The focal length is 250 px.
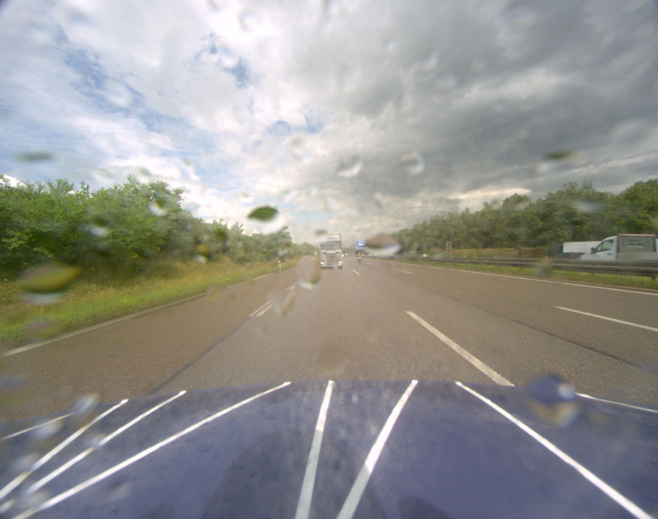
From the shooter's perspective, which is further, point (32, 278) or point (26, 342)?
point (32, 278)

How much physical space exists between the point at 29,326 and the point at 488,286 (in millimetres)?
15262

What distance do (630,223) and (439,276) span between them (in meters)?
51.7

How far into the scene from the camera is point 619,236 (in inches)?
1683

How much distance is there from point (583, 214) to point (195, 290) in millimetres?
67600

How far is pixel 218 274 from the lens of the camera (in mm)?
24581

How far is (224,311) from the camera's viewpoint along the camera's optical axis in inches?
303

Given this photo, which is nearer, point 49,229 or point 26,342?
point 26,342

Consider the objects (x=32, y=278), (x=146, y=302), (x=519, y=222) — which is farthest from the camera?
(x=519, y=222)

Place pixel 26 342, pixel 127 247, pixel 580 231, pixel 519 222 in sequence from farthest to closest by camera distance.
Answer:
pixel 519 222, pixel 580 231, pixel 127 247, pixel 26 342

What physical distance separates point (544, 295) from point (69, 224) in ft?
62.9

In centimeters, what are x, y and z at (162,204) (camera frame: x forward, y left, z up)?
(2170, 1454, 482)

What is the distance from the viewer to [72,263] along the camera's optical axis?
511 inches

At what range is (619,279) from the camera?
36.7ft

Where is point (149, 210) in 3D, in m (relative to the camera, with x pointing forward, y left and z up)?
(18.39, 13.28, 3.60)

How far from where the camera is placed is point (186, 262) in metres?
23.1

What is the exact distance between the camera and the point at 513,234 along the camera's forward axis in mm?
61607

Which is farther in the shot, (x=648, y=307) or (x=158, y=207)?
(x=158, y=207)

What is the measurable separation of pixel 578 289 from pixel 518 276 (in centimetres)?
480

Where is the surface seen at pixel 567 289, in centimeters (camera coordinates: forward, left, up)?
(942, -917, -116)

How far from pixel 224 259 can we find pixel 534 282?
3034 cm

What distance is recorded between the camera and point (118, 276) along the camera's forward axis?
14804mm

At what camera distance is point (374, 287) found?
1185 centimetres
